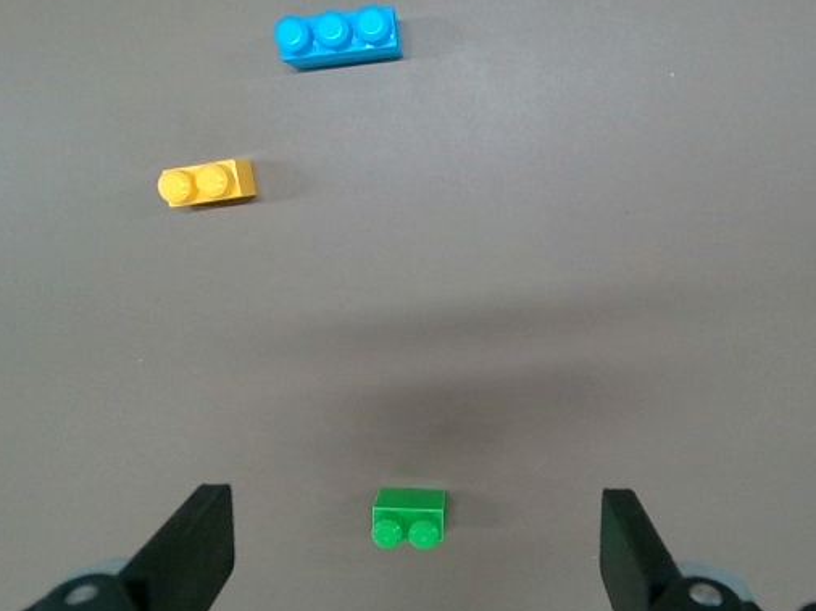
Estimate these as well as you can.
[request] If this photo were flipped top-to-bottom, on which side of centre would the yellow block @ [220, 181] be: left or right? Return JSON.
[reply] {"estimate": "left"}
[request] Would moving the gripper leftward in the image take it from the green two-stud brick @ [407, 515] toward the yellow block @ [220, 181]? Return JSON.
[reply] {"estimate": "yes"}
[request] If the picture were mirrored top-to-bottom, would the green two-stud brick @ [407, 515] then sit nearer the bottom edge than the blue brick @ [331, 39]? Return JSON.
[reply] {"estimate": "no"}
